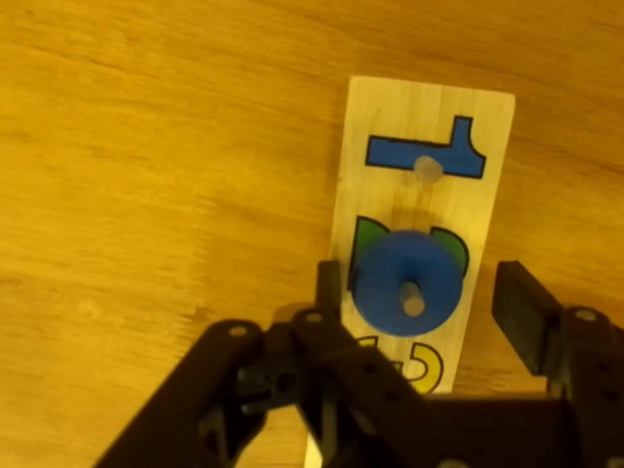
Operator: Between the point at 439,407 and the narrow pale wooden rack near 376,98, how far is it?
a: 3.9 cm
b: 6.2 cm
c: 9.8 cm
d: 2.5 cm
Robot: c
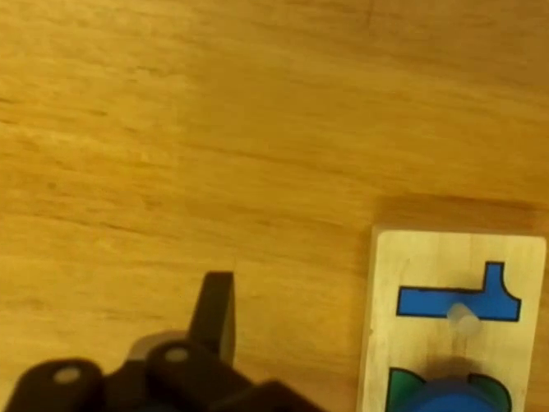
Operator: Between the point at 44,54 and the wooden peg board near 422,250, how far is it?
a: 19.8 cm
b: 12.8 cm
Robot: b
